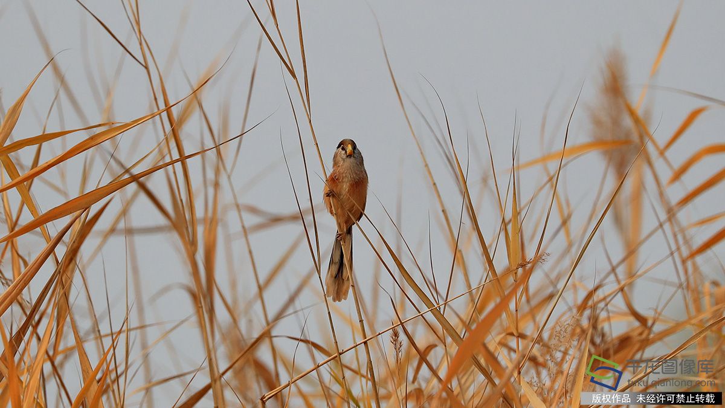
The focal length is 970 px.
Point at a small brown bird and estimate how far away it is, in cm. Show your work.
Location: (344, 214)
Opposite edges: (337, 301), (348, 139)
Size in the image = √((348 - 337)² + (301 - 139)²) = 162 px
Real size ≈ 16.5 cm
Distance = focal length × real size / size in the image = 970 × 16.5 / 162 = 98.8 cm
